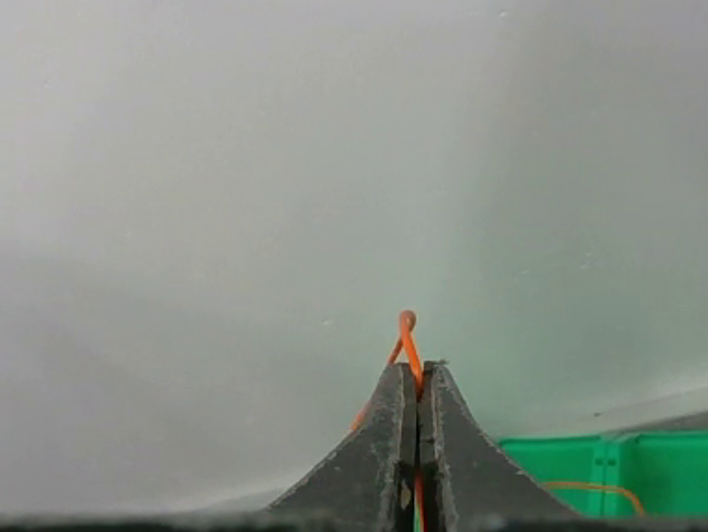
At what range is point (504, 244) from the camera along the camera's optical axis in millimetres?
562

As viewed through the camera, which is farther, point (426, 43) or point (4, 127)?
point (4, 127)

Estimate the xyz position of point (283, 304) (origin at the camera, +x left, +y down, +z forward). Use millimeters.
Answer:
(59, 33, 630)

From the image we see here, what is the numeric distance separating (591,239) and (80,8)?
0.388 m

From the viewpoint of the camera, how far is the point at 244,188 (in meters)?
0.557

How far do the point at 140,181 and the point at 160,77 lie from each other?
0.091m

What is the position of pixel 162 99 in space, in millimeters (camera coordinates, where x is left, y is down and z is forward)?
(130, -113, 517)

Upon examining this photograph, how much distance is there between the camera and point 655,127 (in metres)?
0.484

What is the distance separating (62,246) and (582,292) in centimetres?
42.6

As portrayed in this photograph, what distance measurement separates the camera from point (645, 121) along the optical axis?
1.580ft

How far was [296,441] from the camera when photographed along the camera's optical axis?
755mm

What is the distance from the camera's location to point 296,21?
0.469 metres

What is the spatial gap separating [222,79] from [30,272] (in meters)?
0.262

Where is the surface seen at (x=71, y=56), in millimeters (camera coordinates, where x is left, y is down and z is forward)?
(185, -137, 504)

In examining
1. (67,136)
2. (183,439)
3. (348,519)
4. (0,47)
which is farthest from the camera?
(183,439)

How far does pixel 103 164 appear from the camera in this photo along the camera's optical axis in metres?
0.557

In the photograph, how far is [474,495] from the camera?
8.2cm

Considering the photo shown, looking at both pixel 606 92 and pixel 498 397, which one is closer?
pixel 606 92

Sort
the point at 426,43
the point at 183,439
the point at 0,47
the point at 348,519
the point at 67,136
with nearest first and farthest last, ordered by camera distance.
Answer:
the point at 348,519 < the point at 426,43 < the point at 0,47 < the point at 67,136 < the point at 183,439

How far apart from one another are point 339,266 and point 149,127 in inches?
6.95

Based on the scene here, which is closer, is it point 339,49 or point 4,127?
point 339,49

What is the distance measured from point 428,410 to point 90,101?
0.463 m

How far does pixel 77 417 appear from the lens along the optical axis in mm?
764
